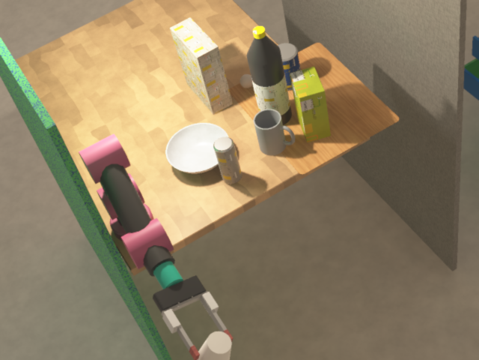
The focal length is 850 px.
Quick one: depth of the surface at (167, 151) (m)?
Answer: About 2.29 metres from the camera.
camera to the can at pixel (227, 160) distance pls
Give it in m.
Answer: About 2.16 metres from the camera.
Less than 1 metre from the camera: is that where the box at pixel (310, 104) is?
Answer: No
Does the surface at (194, 306) lie beyond 5 metres of the camera?
Answer: No
How far off is the bowl at pixel (194, 148) from whoever took this picture (m)?
Answer: Maybe 2.33 metres.
